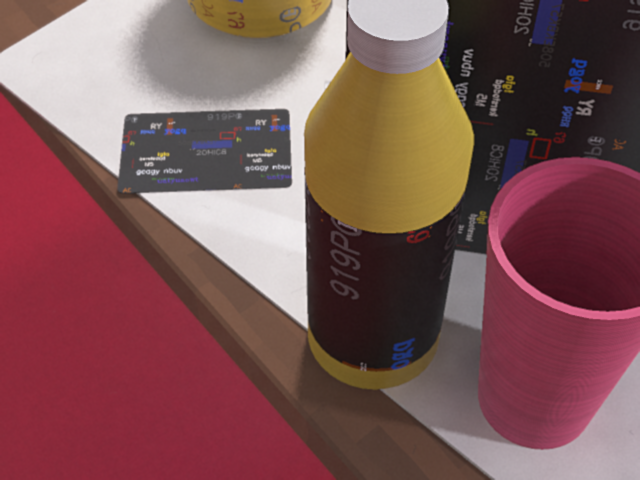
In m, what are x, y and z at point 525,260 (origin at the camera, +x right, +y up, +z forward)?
(0.079, -0.008, 0.388)

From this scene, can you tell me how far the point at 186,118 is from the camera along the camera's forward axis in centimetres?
52.4

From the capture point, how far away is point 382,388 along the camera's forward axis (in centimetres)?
42.8

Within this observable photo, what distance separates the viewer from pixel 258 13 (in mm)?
542

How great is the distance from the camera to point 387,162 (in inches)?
12.67

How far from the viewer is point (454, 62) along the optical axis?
38.2cm

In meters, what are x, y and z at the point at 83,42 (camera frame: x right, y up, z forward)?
(-0.132, 0.110, 0.561)

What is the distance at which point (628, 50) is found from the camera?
36.2 centimetres

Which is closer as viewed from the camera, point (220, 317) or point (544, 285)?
point (544, 285)

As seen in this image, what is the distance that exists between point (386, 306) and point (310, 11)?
0.771 ft

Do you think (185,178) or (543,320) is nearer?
(543,320)

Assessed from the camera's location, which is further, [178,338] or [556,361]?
[178,338]

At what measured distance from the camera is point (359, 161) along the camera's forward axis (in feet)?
1.06

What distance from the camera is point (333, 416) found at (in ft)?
1.39

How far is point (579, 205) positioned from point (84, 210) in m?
1.32

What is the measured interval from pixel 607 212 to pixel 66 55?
32.1 cm

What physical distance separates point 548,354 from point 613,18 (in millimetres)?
120

